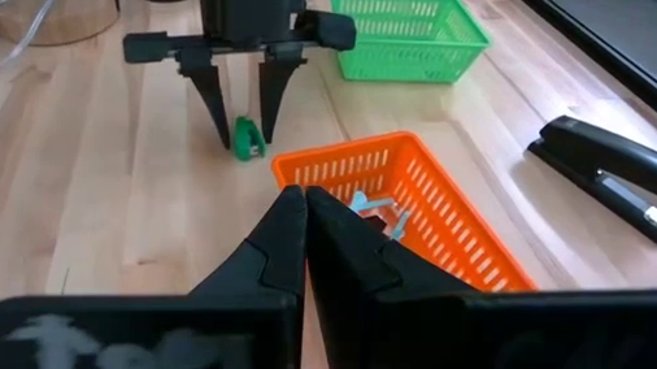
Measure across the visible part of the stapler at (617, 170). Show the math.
Physical span ≈ 5.3 cm
Endpoints: (597, 199), (638, 143)
Span in pixels = √((638 − 597)² + (199 − 143)²) = 69 px
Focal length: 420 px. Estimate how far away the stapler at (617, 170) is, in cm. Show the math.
Depth = focal length × physical span / span in pixels = 420 × 5.3 / 69 = 32.3 cm
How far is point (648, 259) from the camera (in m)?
0.31
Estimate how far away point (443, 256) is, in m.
0.28
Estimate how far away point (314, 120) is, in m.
0.40
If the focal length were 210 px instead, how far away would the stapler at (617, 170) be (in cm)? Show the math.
Depth = focal length × physical span / span in pixels = 210 × 5.3 / 69 = 16.1 cm
